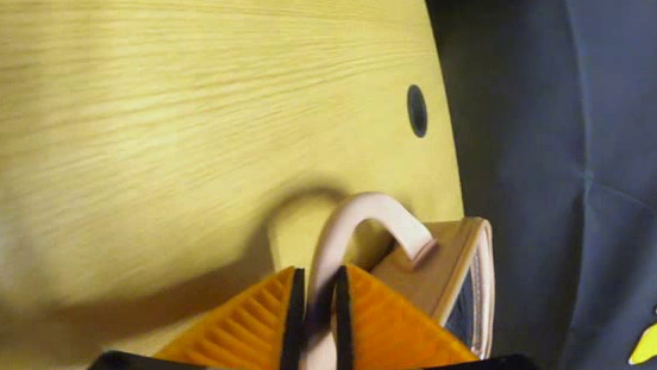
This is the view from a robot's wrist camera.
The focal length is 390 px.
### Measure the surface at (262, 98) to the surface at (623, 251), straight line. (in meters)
roughly 0.529 meters

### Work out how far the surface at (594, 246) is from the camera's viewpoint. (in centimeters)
It's roughly 43.4 centimeters from the lens.

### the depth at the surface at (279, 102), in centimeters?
Maybe 18.2 centimeters.

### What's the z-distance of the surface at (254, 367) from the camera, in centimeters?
Approximately 8.5 centimeters.

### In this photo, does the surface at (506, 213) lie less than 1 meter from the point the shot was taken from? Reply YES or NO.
YES

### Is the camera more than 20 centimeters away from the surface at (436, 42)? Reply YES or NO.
YES

